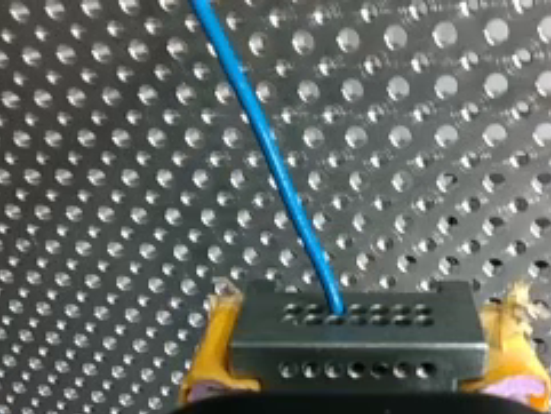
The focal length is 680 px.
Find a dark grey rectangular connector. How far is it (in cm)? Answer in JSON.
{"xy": [405, 344], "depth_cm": 11.6}
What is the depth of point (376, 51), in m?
0.283
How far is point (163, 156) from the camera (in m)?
0.335
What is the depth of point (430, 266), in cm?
31.9
